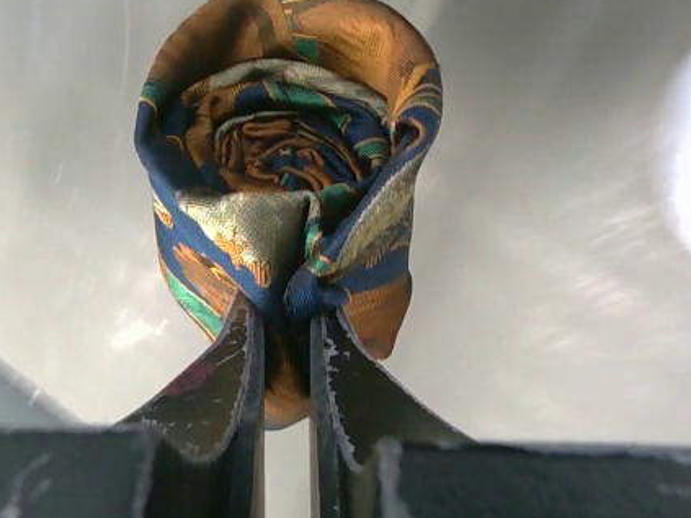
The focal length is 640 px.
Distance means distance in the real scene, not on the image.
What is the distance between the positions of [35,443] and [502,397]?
11.99 inches

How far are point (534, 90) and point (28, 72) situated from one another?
278mm

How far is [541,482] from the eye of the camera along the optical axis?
35 mm

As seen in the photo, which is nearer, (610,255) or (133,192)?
(610,255)

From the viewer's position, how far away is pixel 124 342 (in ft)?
1.333

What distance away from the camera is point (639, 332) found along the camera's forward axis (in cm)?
28.1

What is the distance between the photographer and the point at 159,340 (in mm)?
393

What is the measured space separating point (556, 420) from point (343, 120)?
22.1 cm

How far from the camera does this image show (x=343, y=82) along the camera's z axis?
0.478 ft

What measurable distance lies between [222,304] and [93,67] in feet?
0.822

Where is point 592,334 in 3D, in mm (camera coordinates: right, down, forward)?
(108, 33, 289)

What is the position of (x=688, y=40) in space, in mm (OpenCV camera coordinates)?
(123, -79, 231)

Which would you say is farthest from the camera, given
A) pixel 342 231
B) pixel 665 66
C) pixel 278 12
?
pixel 665 66

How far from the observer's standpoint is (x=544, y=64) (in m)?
0.252

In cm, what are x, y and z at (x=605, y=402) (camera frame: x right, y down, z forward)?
(11.7, 6.5, 30.0)

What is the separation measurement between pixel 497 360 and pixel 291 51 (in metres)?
0.208

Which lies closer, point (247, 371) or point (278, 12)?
point (247, 371)

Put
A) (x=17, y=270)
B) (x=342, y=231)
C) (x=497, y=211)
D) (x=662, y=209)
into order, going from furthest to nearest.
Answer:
1. (x=17, y=270)
2. (x=497, y=211)
3. (x=662, y=209)
4. (x=342, y=231)

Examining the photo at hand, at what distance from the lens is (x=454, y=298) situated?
30.7 cm

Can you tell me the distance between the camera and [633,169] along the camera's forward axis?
255 millimetres

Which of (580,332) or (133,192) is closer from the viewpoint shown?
(580,332)

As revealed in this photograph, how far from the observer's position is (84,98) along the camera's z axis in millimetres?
344

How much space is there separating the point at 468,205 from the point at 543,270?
4.3cm
